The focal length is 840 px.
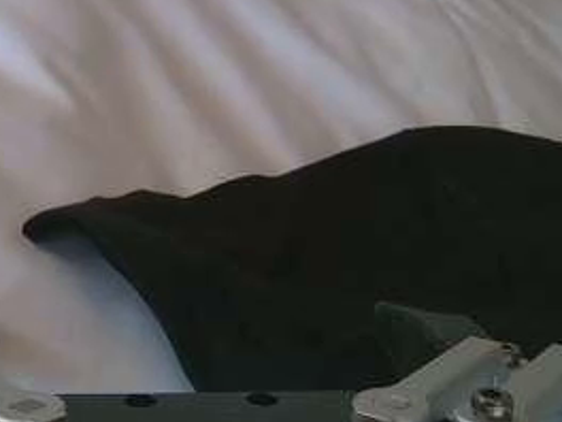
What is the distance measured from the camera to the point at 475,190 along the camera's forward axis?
384 millimetres

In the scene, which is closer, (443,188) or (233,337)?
(233,337)

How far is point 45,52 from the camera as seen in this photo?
1.043 ft

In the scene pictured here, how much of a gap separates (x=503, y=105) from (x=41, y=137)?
0.277 meters

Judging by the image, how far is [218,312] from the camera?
0.789 feet

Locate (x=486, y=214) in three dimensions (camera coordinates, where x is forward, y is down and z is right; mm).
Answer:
(375, 0, 85)

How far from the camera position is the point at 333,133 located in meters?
0.388

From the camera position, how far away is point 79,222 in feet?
0.795

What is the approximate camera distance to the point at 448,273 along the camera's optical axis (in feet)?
1.088

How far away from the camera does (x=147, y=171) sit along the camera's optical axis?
293 mm

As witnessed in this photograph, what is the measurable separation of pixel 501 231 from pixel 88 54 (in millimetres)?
186

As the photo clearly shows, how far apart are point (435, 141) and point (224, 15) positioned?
0.404 ft

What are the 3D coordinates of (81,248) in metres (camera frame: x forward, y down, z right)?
(0.245, 0.011, -0.059)

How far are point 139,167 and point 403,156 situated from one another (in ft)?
0.437

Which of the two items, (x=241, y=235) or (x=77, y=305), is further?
(x=241, y=235)

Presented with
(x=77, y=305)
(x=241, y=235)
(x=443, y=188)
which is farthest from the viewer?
(x=443, y=188)

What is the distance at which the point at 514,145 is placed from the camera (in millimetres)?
420

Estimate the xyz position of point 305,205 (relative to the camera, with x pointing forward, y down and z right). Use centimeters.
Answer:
(32.1, -0.2, 0.8)

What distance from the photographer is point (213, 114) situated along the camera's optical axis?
351mm

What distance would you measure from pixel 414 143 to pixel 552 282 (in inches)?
3.16

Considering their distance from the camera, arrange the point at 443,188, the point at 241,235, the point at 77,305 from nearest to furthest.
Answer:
the point at 77,305 → the point at 241,235 → the point at 443,188

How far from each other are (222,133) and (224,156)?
0.017 metres
